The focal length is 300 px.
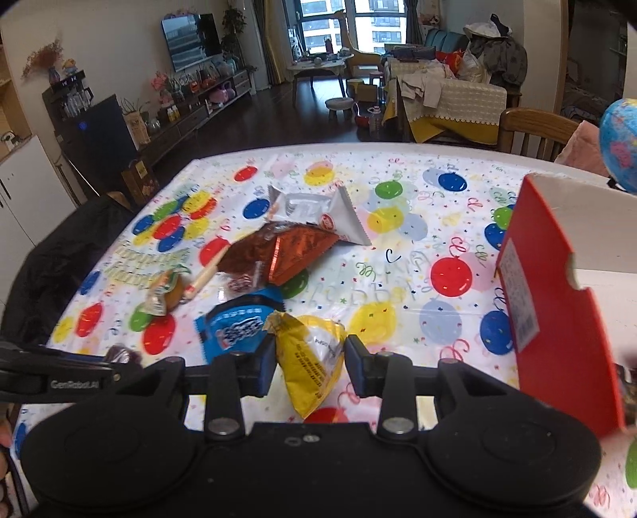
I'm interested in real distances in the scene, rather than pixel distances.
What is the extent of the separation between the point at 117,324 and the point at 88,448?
1.003 ft

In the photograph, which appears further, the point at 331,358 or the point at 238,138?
the point at 238,138

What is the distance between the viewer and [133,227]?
1.360 ft

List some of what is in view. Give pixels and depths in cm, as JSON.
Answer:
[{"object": "red open box", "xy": [557, 303], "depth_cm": 14.6}, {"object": "yellow snack packet", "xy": [315, 361], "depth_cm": 12.4}, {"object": "silver packet", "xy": [319, 211], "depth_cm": 30.0}]

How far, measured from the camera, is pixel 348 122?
8.057ft

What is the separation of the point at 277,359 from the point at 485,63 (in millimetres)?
2112

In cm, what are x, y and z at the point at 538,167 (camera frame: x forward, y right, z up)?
(38.7, 40.0, 18.3)

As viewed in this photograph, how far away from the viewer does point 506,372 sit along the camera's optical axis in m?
0.19

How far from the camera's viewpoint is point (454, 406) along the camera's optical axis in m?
0.07

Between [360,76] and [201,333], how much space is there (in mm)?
4426

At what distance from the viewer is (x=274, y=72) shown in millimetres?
3834

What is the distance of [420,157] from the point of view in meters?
0.43

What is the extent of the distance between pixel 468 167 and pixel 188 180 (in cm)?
48.1

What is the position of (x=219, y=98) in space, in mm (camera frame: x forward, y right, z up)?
(3030, -1125, 2097)

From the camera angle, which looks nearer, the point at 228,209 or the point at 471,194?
the point at 471,194

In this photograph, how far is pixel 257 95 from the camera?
3.70 meters

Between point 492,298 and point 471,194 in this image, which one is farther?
point 471,194

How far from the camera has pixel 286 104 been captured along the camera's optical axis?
3.10m
